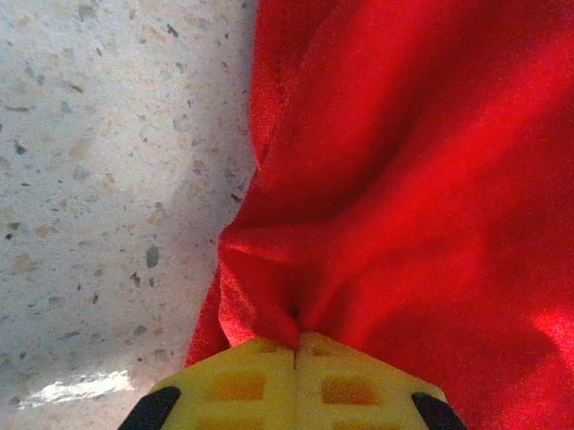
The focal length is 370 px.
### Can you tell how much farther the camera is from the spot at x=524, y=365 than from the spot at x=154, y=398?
Approximately 56 millimeters.

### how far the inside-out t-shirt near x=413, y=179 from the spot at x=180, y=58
Approximately 66 millimeters.

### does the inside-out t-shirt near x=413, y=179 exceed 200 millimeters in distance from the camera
No.

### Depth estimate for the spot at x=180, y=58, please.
Approximately 86 millimeters.

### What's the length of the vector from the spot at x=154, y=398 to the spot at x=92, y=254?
Approximately 39 millimeters.

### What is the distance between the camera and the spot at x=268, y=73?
Approximately 94 millimeters.

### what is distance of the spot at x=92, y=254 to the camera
Approximately 84 millimeters.

